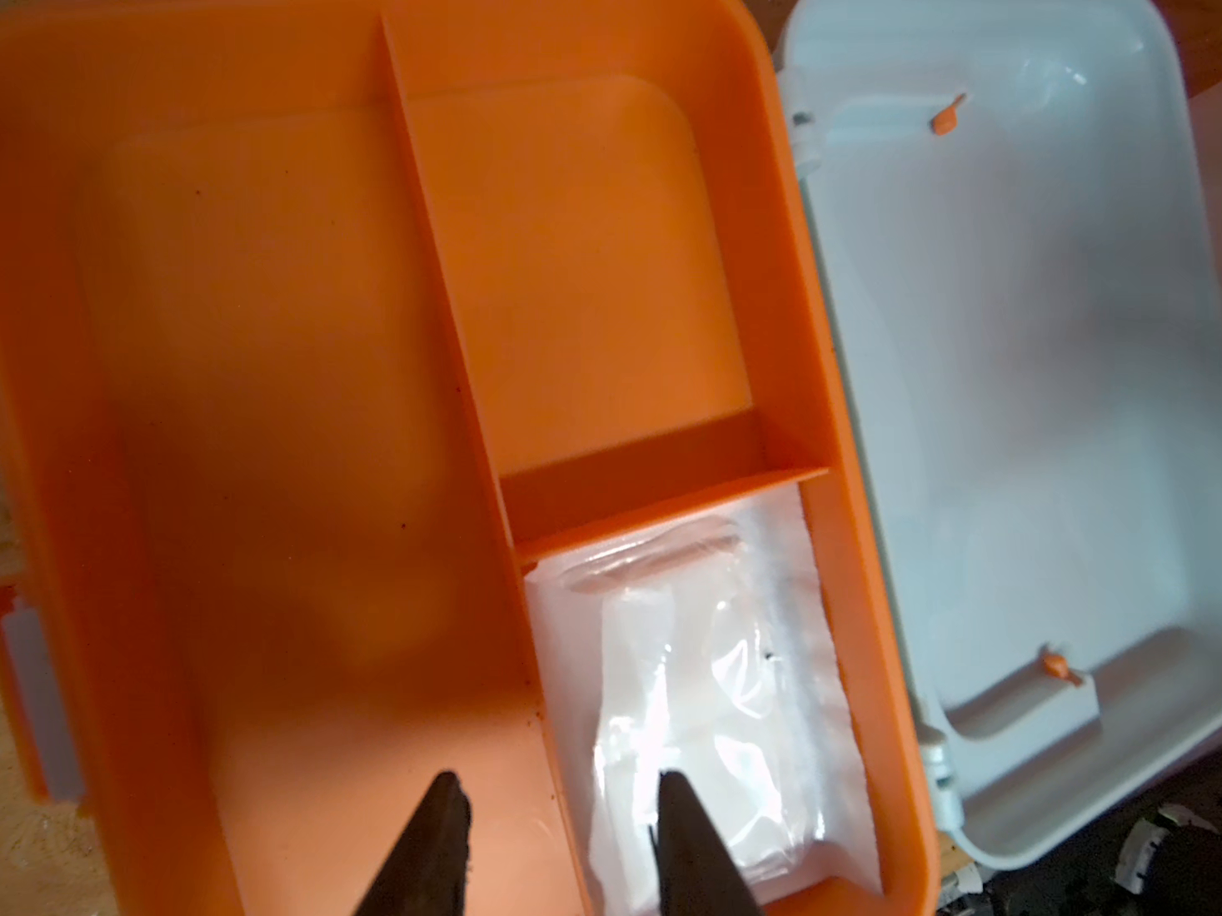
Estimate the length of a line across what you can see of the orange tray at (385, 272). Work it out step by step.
Actual size ~ 15.9 cm
Edges: (26, 588), (847, 417)
Size in pixels = sqrt((847 - 26)**2 + (588 - 417)**2) = 839 px
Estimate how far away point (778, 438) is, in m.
0.140
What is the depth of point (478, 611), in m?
0.133
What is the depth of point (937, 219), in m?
0.173
